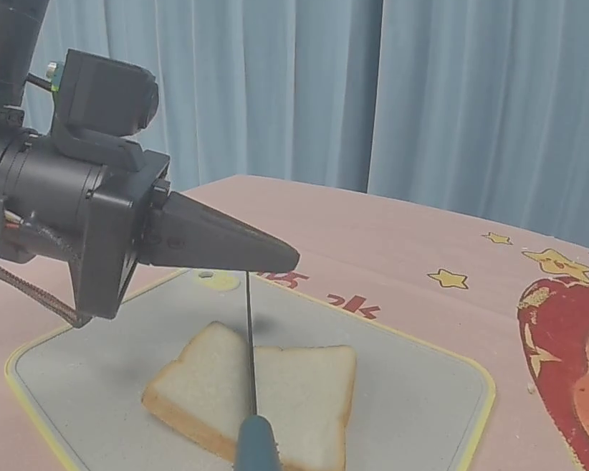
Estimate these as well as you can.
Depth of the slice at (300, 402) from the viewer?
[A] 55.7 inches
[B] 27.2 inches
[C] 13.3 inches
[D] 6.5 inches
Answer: [D]
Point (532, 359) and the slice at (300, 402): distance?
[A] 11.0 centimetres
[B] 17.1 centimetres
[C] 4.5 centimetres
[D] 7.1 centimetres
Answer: [B]
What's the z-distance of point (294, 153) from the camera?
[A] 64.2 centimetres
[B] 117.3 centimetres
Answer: [B]
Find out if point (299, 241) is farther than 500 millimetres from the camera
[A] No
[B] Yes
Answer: [A]
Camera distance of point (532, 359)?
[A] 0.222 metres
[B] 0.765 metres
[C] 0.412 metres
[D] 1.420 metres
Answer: [A]
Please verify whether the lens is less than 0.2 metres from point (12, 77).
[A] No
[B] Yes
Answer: [B]
